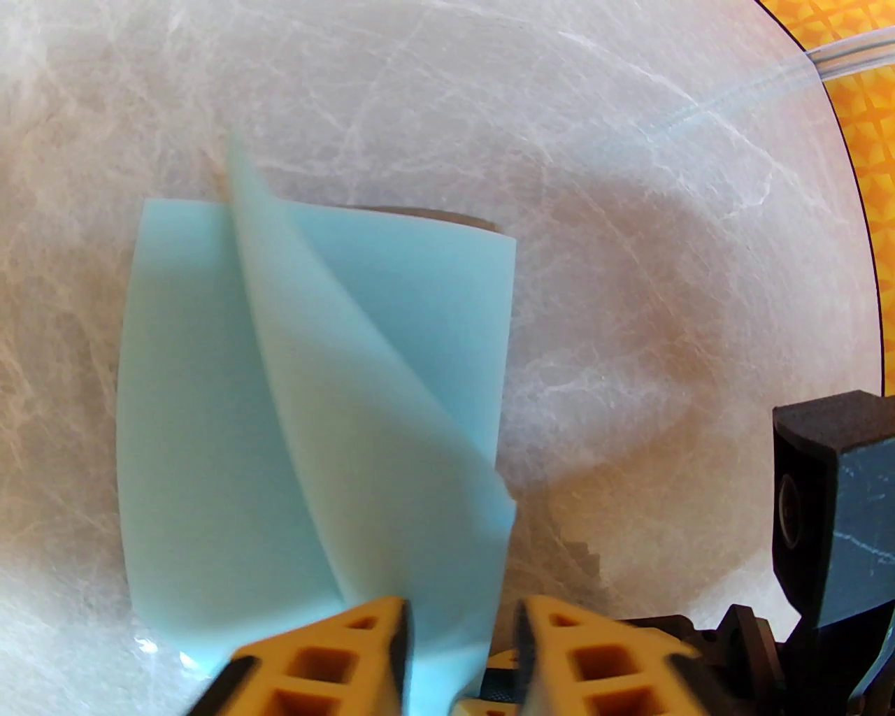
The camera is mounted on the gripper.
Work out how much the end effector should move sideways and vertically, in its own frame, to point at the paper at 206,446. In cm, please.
left by 5.0 centimetres, then up by 2.3 centimetres
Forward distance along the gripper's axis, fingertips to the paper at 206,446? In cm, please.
2.1 centimetres
